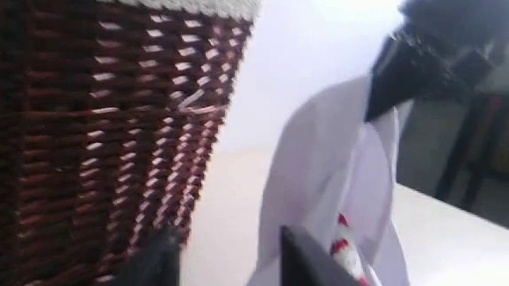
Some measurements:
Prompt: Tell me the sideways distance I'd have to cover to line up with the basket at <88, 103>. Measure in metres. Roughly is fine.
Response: left: 0.12

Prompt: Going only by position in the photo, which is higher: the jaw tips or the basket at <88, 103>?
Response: the basket at <88, 103>

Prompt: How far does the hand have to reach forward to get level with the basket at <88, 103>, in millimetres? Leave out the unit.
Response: 248

